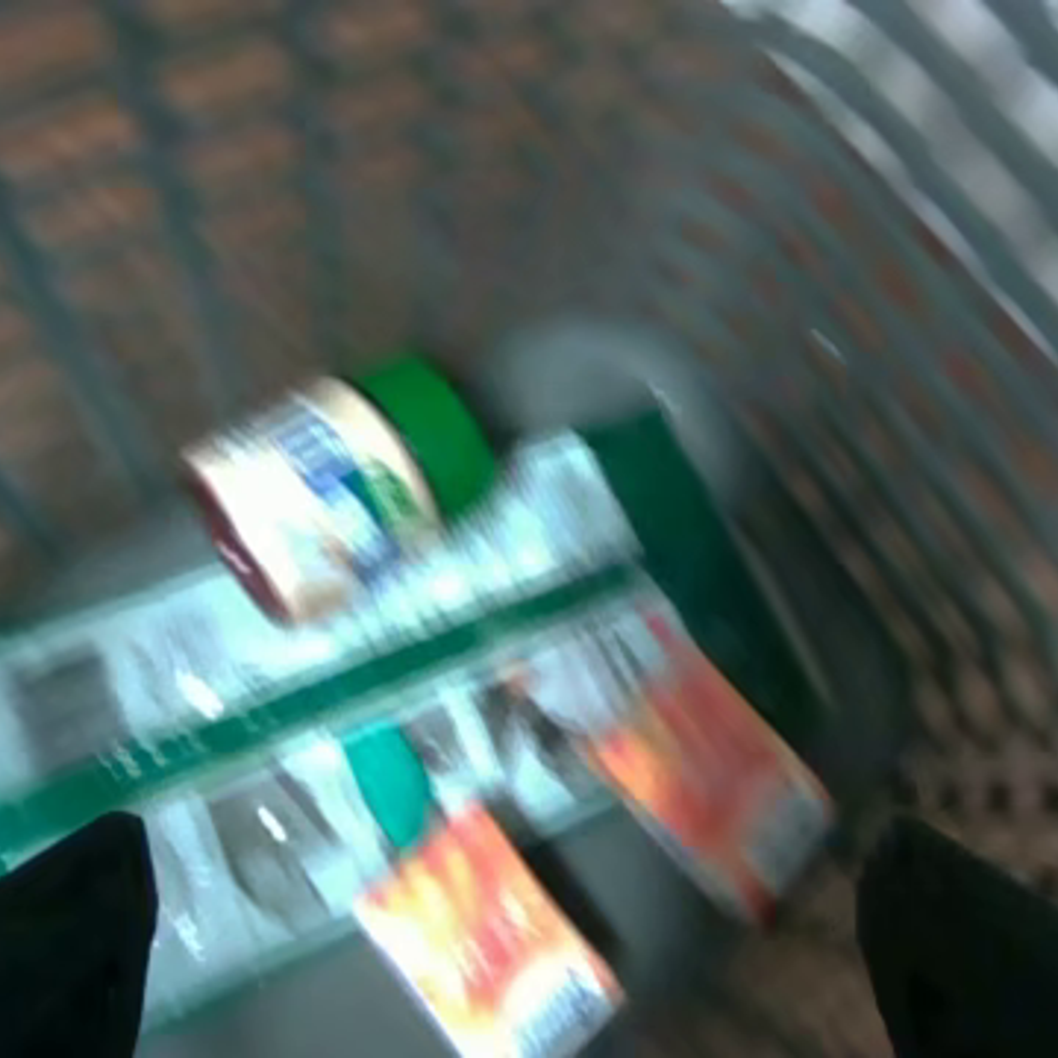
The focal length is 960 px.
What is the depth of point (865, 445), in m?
0.333
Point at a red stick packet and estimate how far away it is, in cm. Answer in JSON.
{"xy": [504, 971], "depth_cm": 30.3}
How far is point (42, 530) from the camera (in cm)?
30.4
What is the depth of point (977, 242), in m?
0.261
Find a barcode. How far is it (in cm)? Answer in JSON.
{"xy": [574, 1012], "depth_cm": 30.3}
